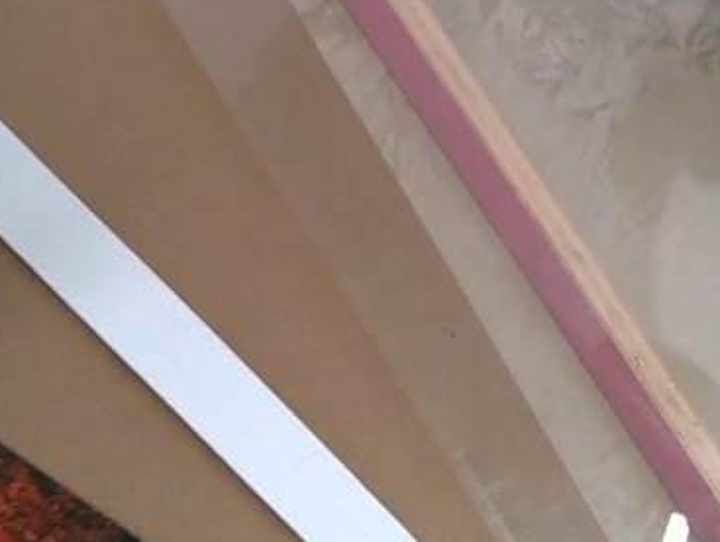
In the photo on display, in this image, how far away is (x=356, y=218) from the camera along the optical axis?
0.877 feet

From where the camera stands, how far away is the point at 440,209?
0.940 ft

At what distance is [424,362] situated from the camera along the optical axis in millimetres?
262

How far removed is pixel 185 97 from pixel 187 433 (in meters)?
0.11

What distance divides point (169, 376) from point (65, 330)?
33 mm

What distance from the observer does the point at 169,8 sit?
0.853 feet

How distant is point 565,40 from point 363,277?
0.504 ft

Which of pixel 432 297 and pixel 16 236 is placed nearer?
pixel 16 236

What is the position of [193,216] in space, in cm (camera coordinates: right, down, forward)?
(-5.3, -1.7, 24.1)

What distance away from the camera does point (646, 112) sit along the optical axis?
34.9 cm

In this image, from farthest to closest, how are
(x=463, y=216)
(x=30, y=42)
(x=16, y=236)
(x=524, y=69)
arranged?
(x=524, y=69), (x=463, y=216), (x=30, y=42), (x=16, y=236)

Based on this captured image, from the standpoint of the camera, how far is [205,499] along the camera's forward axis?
0.707 feet

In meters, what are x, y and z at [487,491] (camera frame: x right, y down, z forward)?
(0.043, 0.074, 0.258)

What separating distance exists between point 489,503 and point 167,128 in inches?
6.41

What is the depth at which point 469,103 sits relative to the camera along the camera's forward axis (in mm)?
287

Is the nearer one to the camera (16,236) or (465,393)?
(16,236)

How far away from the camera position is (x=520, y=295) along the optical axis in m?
0.29

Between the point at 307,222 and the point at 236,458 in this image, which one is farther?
the point at 307,222

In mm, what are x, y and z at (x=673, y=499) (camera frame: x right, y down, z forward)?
(118, 86, 294)

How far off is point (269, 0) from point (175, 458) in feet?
0.54

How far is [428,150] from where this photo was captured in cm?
29.3

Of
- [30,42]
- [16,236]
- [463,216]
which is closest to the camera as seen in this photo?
[16,236]

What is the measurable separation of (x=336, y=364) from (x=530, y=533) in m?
0.09
